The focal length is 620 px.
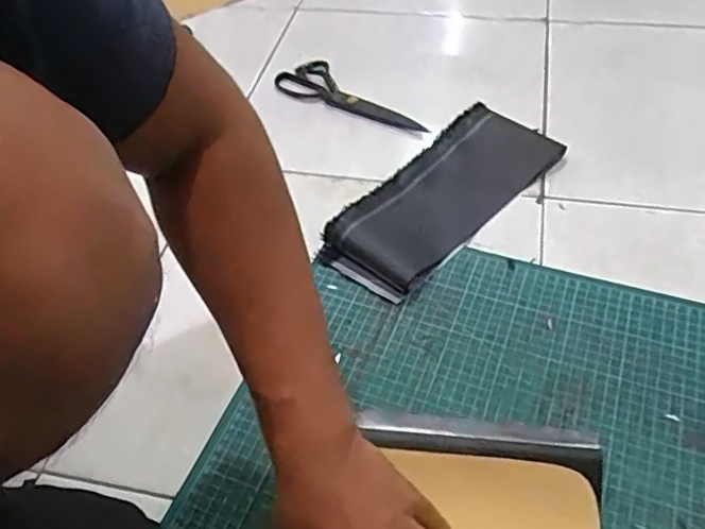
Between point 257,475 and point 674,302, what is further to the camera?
point 674,302

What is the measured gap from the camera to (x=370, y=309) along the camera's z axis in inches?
24.07

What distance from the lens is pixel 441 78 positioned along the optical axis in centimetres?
107.4

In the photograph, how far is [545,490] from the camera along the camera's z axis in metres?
0.460

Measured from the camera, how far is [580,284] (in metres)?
0.622

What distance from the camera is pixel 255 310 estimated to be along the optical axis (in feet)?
1.225

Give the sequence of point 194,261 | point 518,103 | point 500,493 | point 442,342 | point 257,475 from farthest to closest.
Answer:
1. point 518,103
2. point 442,342
3. point 257,475
4. point 500,493
5. point 194,261

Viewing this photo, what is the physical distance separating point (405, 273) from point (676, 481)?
0.958 feet

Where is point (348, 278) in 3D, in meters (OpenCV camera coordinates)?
(-0.004, 0.015, 0.639)

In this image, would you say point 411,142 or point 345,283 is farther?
point 411,142

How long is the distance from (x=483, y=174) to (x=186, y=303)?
1.220 ft

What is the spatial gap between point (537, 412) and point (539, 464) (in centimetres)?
7.4

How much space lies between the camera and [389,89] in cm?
117.9

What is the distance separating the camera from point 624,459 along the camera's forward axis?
1.634 ft

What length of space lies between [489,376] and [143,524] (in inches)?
12.24

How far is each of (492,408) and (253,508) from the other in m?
0.216

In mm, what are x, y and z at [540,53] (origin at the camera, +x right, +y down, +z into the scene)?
(285, -319, 944)

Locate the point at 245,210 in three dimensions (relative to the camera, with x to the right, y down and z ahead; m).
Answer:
(-0.064, -0.032, 0.373)

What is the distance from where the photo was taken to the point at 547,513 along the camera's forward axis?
17.82 inches

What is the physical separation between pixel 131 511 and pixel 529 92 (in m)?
0.796

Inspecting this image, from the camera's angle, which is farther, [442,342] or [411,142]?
[411,142]

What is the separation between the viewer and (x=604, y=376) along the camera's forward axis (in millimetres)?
551

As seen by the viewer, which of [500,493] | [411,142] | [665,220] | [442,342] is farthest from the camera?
[411,142]
